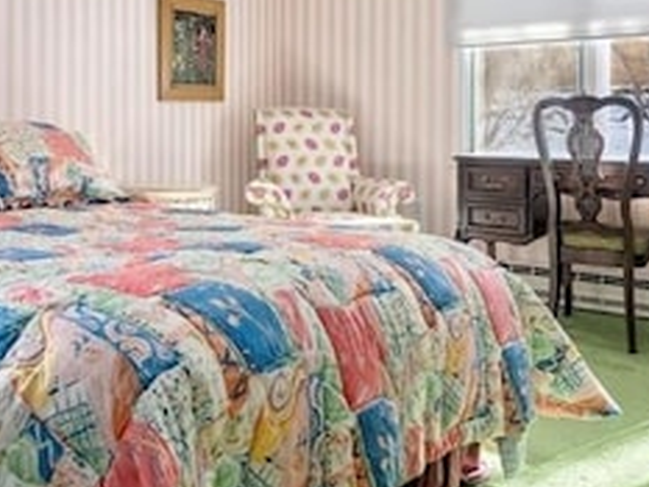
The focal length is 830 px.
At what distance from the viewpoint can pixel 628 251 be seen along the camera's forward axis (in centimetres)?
382

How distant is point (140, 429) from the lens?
4.05 feet

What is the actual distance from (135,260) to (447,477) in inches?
37.9

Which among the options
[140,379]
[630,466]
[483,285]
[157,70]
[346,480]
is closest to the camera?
[140,379]

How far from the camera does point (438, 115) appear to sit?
4.79 meters

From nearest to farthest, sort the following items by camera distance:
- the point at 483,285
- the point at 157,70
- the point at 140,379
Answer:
the point at 140,379 → the point at 483,285 → the point at 157,70

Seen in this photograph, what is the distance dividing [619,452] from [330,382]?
1.35 meters

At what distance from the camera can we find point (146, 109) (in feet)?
13.7

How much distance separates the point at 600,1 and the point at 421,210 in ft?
4.66

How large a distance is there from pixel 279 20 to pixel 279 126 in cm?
85

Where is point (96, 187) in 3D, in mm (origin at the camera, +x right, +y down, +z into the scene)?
(-834, -201, 2953)

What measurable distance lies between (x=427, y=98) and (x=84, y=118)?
1991 millimetres

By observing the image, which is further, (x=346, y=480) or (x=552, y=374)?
(x=552, y=374)

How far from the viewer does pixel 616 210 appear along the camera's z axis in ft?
13.5

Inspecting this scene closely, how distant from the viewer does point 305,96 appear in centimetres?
518

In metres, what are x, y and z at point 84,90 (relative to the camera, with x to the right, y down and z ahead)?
(-1.13, -0.72, 3.77)

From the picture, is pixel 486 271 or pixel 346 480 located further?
pixel 486 271

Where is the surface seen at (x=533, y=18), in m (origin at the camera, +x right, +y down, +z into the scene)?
(1.06, -1.19, 4.51)

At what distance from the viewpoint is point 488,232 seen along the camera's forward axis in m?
4.29

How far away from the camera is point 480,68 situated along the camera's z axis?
4.78 m

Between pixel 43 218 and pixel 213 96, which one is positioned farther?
pixel 213 96

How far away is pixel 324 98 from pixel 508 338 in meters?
3.13

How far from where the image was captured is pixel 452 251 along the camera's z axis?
2.20 meters
